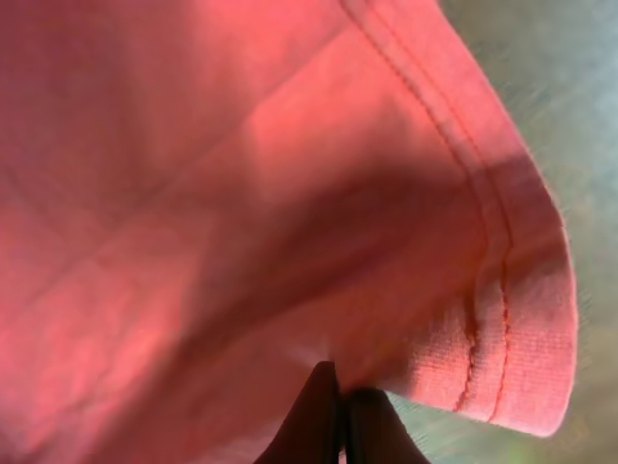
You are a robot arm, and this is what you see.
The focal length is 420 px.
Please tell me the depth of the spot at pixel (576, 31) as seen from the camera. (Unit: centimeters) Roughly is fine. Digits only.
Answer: 11
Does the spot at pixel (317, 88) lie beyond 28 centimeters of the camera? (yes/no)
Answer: No
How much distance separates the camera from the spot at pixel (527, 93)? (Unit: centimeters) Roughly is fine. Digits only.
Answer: 12
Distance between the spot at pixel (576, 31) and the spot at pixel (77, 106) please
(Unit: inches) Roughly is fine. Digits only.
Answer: 6
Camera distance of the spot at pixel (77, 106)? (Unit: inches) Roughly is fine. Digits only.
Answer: 6
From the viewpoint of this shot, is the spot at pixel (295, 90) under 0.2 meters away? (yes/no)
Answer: Yes
